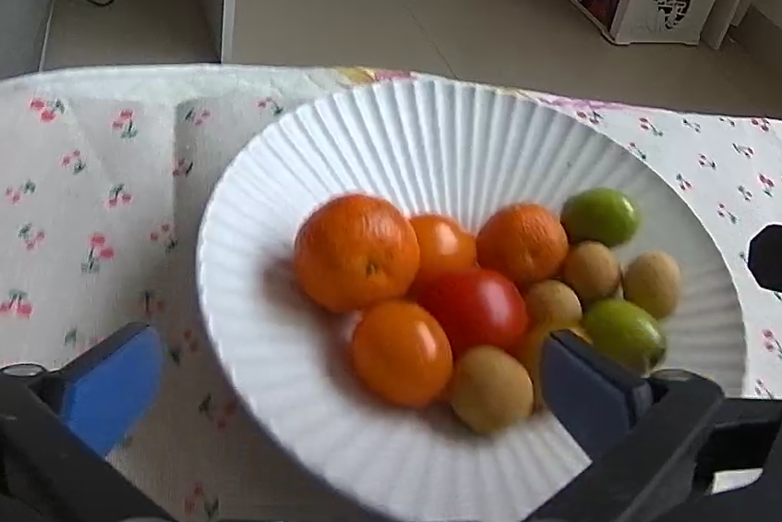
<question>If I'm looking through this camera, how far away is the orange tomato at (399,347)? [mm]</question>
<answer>209mm.</answer>
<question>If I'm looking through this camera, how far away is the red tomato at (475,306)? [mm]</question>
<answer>230mm.</answer>
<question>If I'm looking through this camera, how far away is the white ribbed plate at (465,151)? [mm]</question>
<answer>305mm.</answer>
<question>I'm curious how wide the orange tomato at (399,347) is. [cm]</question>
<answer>3.5cm.</answer>
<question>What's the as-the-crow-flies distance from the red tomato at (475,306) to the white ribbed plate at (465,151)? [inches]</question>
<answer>3.7in.</answer>
